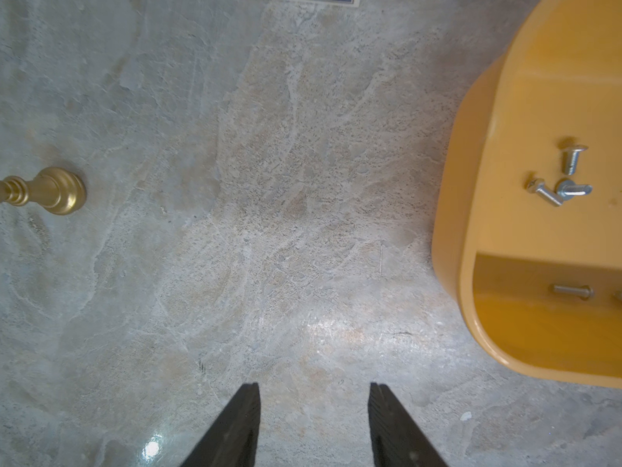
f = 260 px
> remaining fingertip advance to the screw @ x=537, y=187 in cm?
9.5
> In this wrist-cam shot, should you move up or down to point straight at the screw @ x=537, y=187?
up
> Tell me which way, left or right, the TCP should go for the screw @ x=537, y=187.
right
